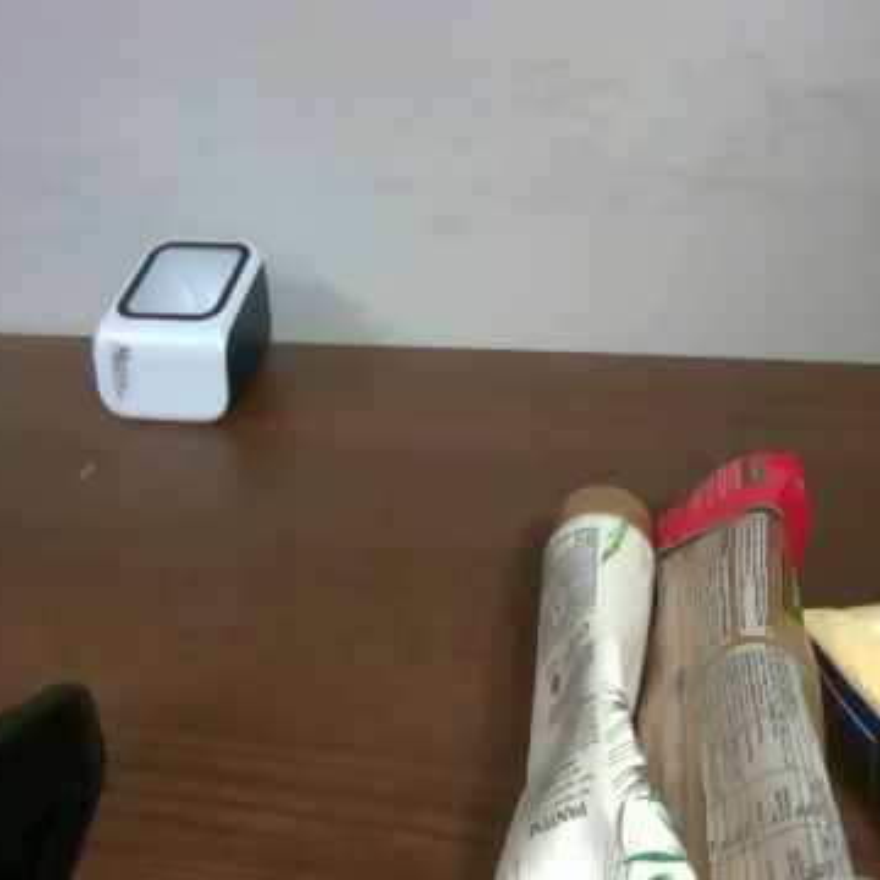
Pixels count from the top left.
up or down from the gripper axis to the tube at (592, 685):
Down.
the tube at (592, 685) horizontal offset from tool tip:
Right by 3cm.
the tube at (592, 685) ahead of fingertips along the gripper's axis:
12cm.
